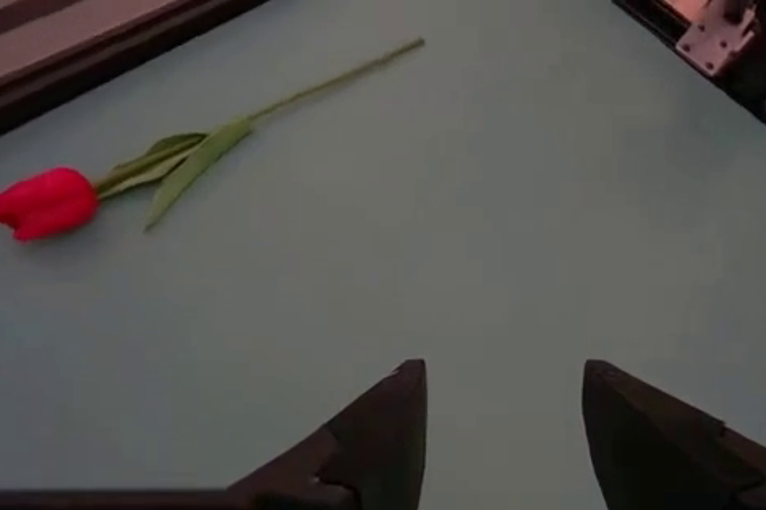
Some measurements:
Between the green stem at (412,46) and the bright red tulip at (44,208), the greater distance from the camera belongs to the green stem.
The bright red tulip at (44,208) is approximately 0.030 meters in width.
